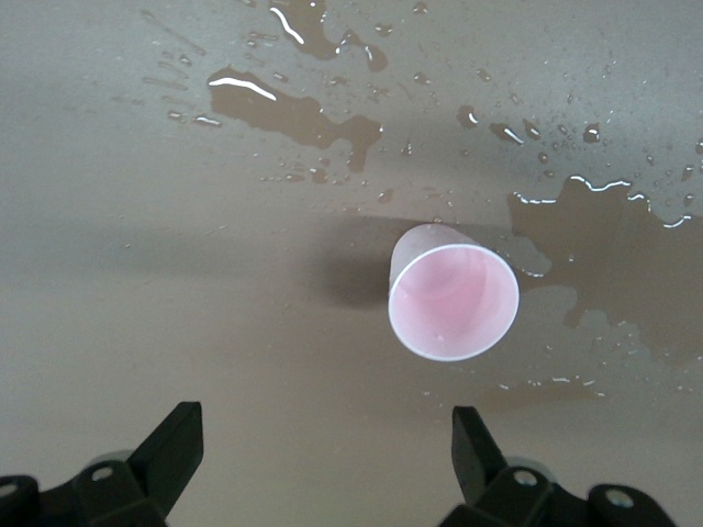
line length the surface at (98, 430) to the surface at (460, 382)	33.2 cm
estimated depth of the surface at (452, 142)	29.9 cm
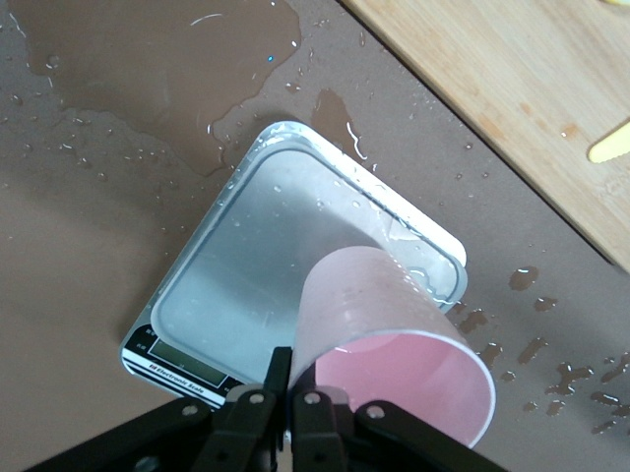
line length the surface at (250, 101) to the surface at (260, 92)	0.7 cm
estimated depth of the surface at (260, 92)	21.0 cm
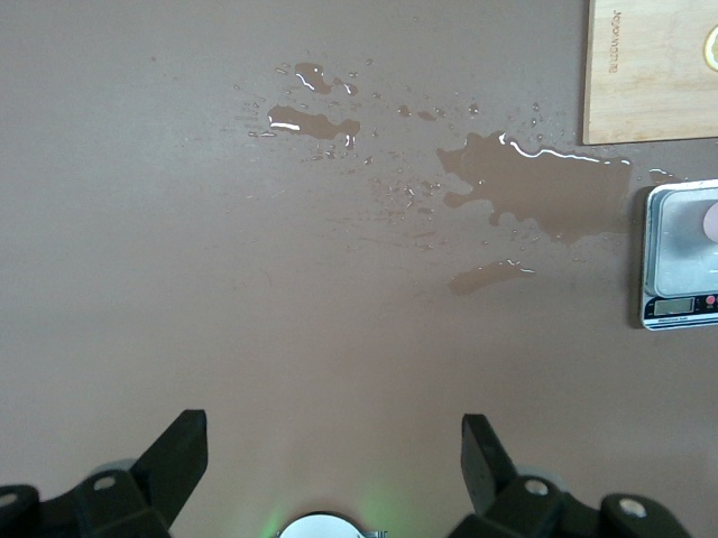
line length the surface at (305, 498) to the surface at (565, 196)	60.3 cm
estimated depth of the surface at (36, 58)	54.0 cm
